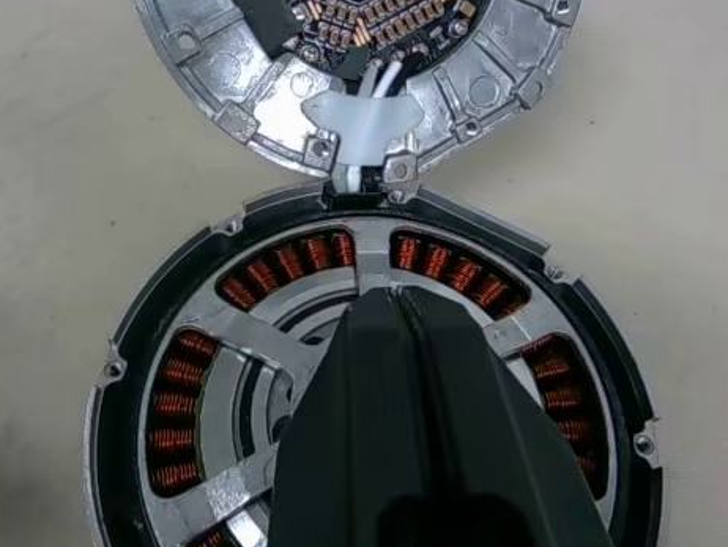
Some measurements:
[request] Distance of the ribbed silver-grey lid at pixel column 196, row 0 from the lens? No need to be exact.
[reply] 10 centimeters
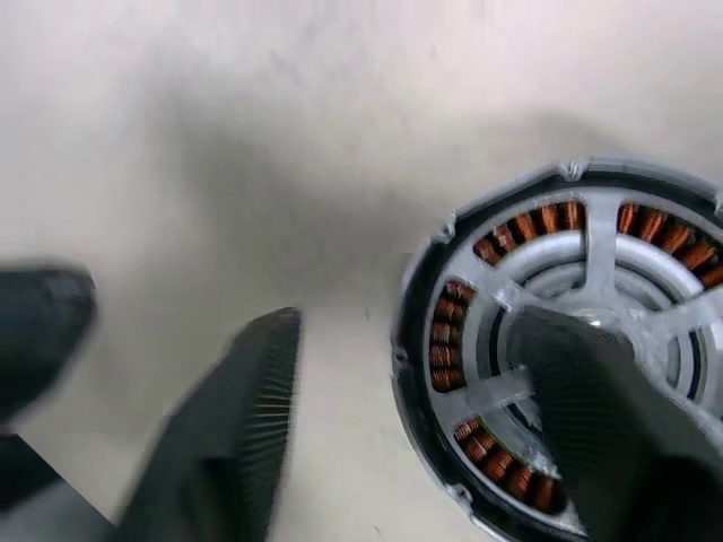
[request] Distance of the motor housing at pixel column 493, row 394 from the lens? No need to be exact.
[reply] 10 centimeters
